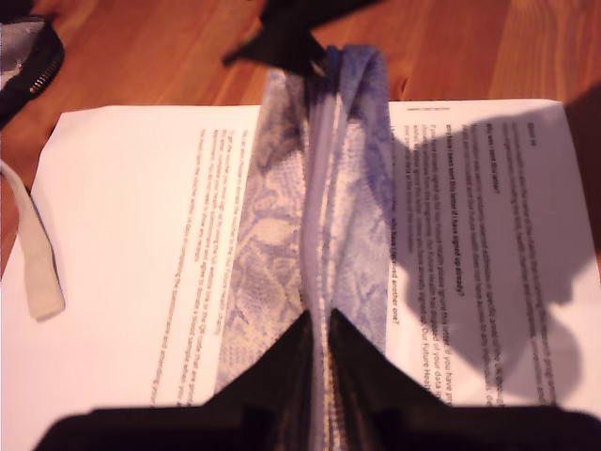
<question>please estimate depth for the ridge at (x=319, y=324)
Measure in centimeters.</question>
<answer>11.8</answer>
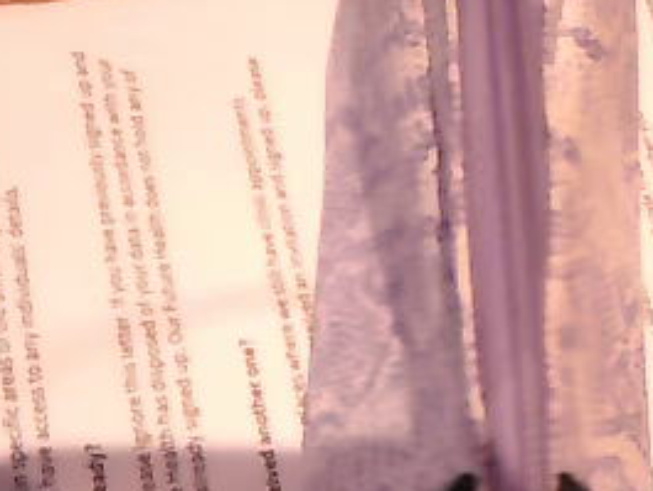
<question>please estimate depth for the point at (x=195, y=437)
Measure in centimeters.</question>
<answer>21.6</answer>
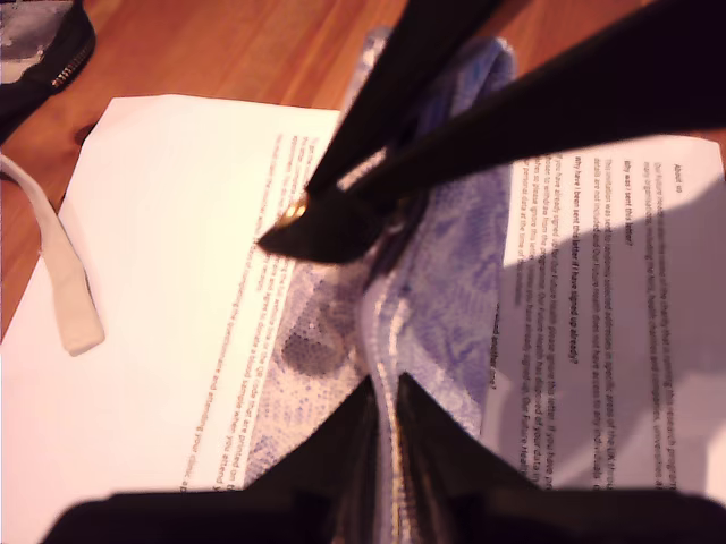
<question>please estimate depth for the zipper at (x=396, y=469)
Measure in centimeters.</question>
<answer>11.0</answer>
